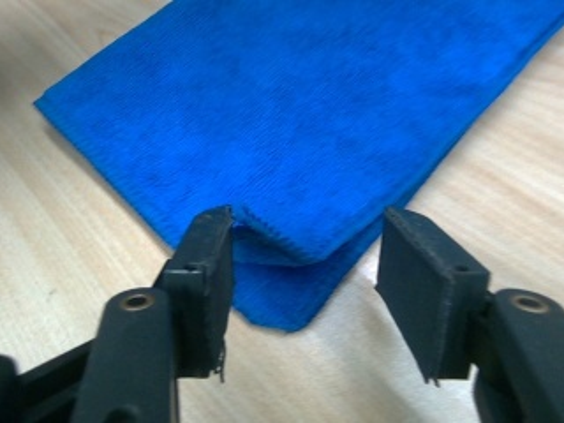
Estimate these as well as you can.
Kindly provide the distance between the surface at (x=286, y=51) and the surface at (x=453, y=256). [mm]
131 millimetres.
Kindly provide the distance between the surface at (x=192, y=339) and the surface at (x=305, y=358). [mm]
60 millimetres.
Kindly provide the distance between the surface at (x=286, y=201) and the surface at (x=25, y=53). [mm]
168 millimetres.
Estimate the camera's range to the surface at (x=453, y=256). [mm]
73 millimetres.
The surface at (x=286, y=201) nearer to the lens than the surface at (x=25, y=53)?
Yes.
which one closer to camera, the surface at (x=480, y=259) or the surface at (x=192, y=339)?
The surface at (x=192, y=339).
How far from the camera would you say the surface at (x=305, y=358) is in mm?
123 millimetres.
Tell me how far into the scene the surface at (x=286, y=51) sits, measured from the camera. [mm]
172 millimetres.
